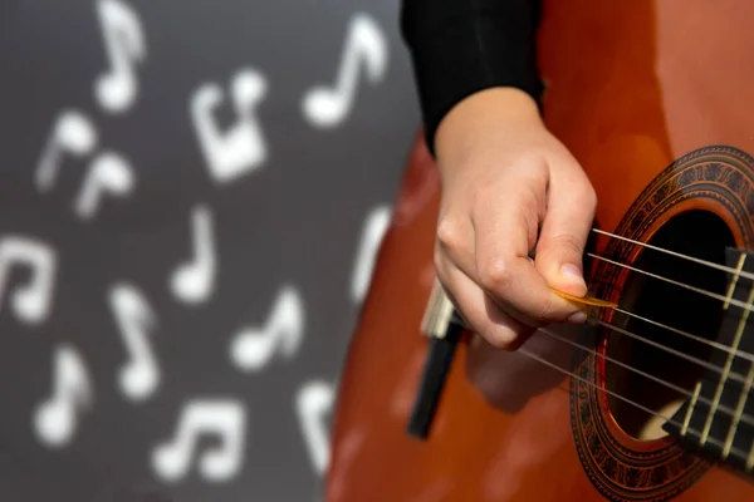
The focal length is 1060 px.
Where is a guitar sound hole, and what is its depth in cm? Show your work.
Pixel: (669, 314)
Edge pixels: (631, 434), (704, 211)
Size in pixels = √((704 − 631)² + (434 − 211)²) = 235 px
Physical size ≈ 8.5 cm
Depth = focal length × physical size ÷ size in pixels = 1060 × 8.5 ÷ 235 = 38.3 cm
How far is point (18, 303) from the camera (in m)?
0.532
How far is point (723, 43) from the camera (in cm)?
34.9
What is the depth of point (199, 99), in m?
0.540
